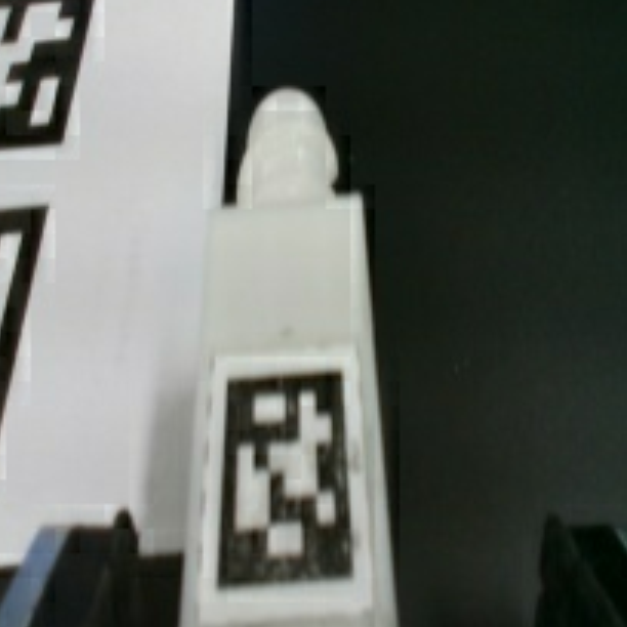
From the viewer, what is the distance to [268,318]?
0.276ft

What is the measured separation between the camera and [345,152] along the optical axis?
0.142m

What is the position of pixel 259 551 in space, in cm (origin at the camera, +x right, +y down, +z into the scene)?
(-0.8, 1.9, 7.0)

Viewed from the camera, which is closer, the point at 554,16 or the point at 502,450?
the point at 502,450

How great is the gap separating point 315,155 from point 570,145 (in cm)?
8.1

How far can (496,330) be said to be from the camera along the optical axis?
0.397ft

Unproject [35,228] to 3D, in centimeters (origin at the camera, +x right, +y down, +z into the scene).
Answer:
(-7.7, -1.3, 13.4)

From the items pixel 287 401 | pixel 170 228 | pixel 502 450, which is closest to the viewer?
pixel 287 401

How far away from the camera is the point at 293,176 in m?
0.104

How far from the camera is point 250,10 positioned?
0.550 ft

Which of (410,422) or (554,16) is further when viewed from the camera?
(554,16)

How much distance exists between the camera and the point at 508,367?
0.384ft

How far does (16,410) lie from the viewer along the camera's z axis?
115 mm

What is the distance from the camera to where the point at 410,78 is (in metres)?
0.153

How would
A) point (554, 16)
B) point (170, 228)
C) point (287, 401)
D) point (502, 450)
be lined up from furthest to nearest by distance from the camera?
point (554, 16) → point (170, 228) → point (502, 450) → point (287, 401)

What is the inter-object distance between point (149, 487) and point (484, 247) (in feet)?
0.296

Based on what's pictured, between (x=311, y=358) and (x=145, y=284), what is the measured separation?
64 mm

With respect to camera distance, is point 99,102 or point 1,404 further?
point 99,102

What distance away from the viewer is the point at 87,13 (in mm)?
169

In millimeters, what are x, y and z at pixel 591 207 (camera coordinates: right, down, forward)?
(76, -16, 133)

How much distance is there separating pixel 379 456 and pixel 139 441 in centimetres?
6.2

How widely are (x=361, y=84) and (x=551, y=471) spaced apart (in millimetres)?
84

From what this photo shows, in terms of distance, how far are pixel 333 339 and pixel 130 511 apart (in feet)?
0.175
